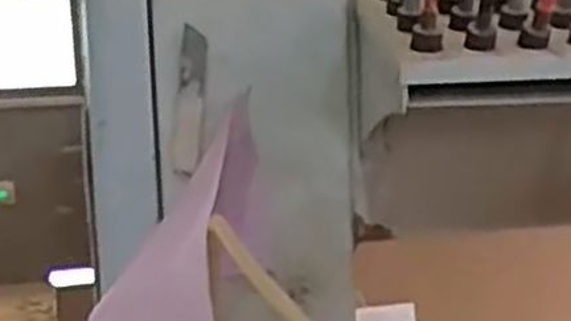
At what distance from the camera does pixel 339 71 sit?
27.78 inches

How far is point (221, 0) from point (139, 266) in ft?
0.646

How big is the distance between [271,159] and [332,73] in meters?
0.077

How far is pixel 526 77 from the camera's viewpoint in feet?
1.925

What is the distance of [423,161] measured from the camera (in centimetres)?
73.2

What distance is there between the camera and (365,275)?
1825 millimetres

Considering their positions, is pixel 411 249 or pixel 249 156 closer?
pixel 249 156

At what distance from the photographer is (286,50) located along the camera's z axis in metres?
0.697

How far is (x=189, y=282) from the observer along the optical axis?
597 millimetres

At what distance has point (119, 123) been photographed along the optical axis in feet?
2.297

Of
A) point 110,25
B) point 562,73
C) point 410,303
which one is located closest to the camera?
point 562,73

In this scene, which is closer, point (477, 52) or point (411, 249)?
point (477, 52)

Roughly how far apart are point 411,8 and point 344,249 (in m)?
0.195

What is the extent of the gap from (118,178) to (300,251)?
5.54 inches

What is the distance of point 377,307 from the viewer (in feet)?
6.006

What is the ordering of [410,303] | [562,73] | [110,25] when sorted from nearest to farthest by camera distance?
[562,73]
[110,25]
[410,303]

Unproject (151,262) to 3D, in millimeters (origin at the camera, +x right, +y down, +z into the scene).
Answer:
(-88, 67, 647)

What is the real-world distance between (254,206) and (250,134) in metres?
0.052

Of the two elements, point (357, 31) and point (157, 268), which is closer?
point (157, 268)

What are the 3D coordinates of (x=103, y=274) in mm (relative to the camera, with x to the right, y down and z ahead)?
(-129, 81, 703)

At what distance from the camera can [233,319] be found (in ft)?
2.285

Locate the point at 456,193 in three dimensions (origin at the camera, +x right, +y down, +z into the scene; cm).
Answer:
(13.2, 2.5, 74.0)

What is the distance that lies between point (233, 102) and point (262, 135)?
3.1 centimetres
